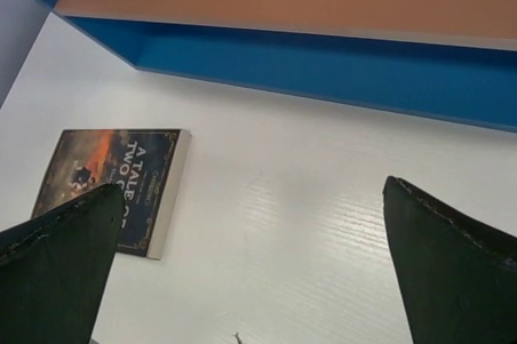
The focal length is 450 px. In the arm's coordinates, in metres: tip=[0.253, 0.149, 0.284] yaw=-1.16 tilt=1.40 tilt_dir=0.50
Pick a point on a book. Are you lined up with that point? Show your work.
Book: at (142, 160)
Going straight down, the gripper lands at: (418, 297)
Offset right in the image ≈ -0.276 m
Offset up in the image ≈ 0.166 m
Image right, in the arm's axes = (cos(yaw), sin(yaw)) = (cos(-1.16), sin(-1.16)) = (0.399, -0.917)
Image up, in the arm's axes = (-sin(yaw), cos(yaw)) = (0.917, 0.399)
Move = offset right × image right + offset up × image up = -0.276 × (0.399, -0.917) + 0.166 × (0.917, 0.399) = (0.042, 0.319) m
Goal = tip + move = (0.253, 0.149) + (0.042, 0.319) = (0.295, 0.468) m
Distance to move = √(0.042² + 0.319²) = 0.322 m
Lined up (within 0.02 m)? 0.322 ≥ 0.02, so no
